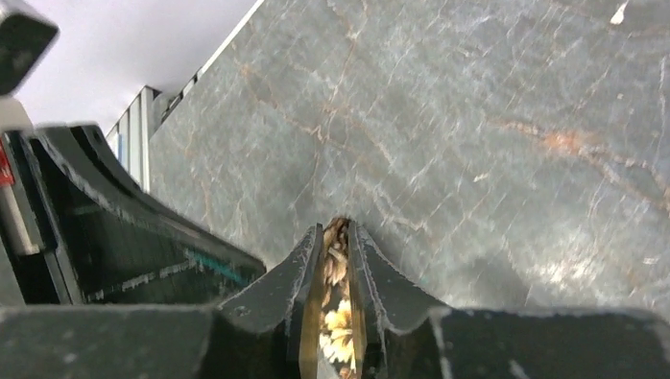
Based on this photo, what's the distance between pixel [311, 140] and pixel [144, 176]?
1. 41 cm
2. 25 cm
3. 65 cm
4. 103 cm

2. 25 cm

Looking at this photo, what's the depth of pixel [441, 14]?
1. 15 cm
2. 23 cm

2. 23 cm

I'd like the distance from the camera to pixel [311, 140].
1. 133 cm
2. 79 cm
3. 28 cm
4. 47 cm

3. 28 cm

How far away from the viewer does pixel [506, 84] sit?
1. 3 cm
2. 19 cm
3. 5 cm
4. 10 cm

2. 19 cm

What's the distance to pixel [144, 176] from the camera position?
1. 97 cm
2. 45 cm

2. 45 cm

